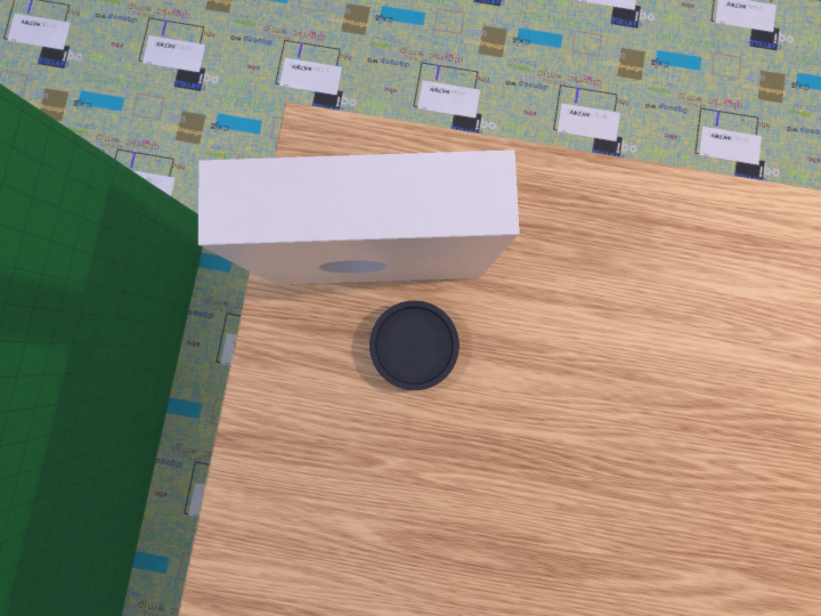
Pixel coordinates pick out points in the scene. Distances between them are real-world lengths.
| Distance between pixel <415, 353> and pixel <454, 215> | 174 millimeters |
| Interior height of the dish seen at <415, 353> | 13 millimeters |
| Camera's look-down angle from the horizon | 84° |
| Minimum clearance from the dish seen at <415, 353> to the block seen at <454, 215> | 20 millimeters |
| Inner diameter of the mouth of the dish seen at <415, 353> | 66 millimeters |
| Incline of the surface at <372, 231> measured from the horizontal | 0° |
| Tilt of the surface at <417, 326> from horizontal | 0° |
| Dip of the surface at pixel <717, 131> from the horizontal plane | 0° |
